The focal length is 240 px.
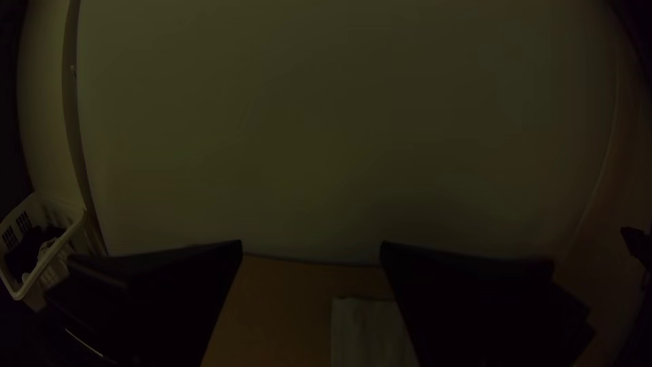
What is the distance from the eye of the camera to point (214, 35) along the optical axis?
0.950ft

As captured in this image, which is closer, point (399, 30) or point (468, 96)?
point (399, 30)

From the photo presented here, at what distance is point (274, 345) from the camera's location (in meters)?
0.297

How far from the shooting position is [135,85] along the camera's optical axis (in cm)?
31.4

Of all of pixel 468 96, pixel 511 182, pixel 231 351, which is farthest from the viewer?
pixel 511 182

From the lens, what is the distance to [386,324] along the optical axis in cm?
34.2

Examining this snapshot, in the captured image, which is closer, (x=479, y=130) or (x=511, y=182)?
(x=479, y=130)

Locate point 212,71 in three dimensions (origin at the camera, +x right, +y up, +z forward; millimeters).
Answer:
(-157, 183, 317)

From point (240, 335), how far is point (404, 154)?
1.334 feet

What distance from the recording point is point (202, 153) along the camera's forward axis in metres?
0.380

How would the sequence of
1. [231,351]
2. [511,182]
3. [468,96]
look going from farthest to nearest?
[511,182]
[468,96]
[231,351]

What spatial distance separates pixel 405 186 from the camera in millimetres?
414

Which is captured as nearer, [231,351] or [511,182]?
[231,351]

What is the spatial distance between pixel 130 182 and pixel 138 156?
3.01 inches

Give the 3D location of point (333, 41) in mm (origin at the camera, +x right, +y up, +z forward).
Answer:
(34, 216, 302)

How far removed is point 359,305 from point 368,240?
140 millimetres

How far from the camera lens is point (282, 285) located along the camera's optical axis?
1.351 feet

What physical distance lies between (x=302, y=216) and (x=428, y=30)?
0.406 meters

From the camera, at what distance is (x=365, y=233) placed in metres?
0.460

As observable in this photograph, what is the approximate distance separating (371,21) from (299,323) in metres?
0.494

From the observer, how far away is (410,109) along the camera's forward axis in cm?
34.9

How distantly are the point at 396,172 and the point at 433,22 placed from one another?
0.279 m

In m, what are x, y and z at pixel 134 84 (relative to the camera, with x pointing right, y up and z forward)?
(-0.329, 0.189, 0.313)
